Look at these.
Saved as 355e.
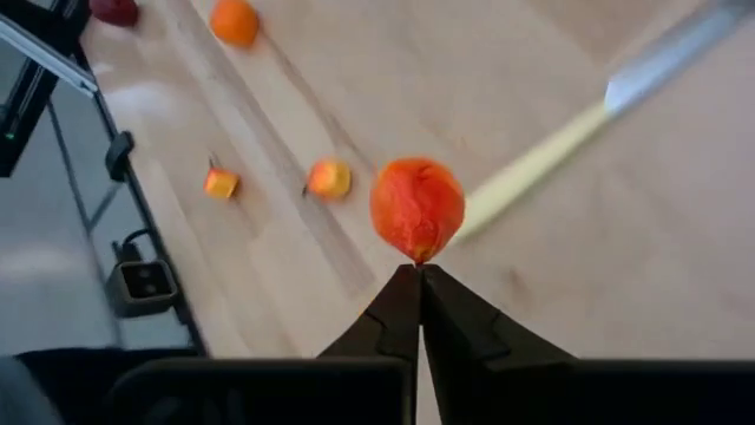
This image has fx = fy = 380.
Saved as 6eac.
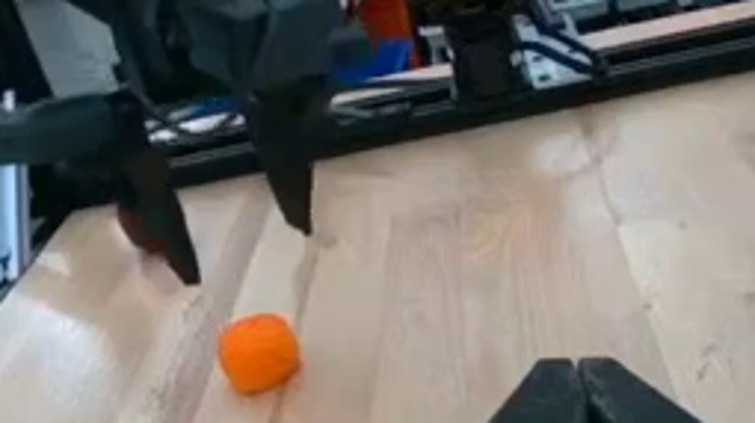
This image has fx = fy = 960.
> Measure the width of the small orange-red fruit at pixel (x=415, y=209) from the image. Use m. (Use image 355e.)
Maybe 0.029 meters.
